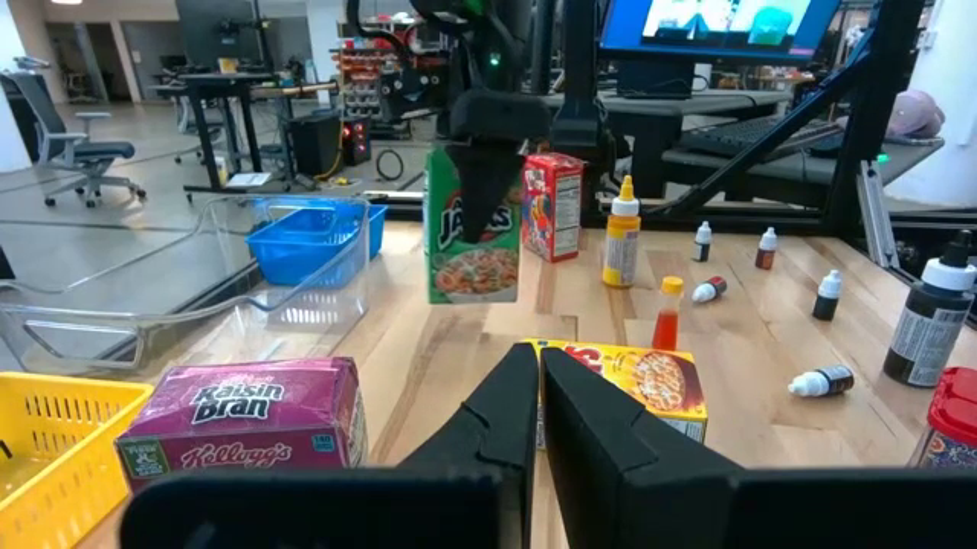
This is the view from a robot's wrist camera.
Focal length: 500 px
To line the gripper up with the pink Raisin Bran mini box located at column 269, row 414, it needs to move 9.1 cm to the left.
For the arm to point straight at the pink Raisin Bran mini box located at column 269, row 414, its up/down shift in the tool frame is 5.1 cm down.
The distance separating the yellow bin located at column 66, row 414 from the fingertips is 37.6 cm.
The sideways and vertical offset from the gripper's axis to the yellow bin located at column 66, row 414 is 29.8 cm to the left and 14.2 cm down.
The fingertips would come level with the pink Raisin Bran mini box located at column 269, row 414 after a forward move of 5.3 cm.
